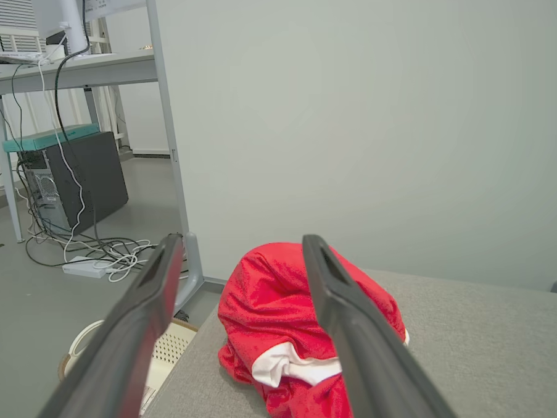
farther object (the point at (404, 239) | the point at (249, 34)) = the point at (404, 239)
the point at (427, 215) z-depth = 726mm
closer: the point at (380, 109) or the point at (298, 409) = the point at (298, 409)
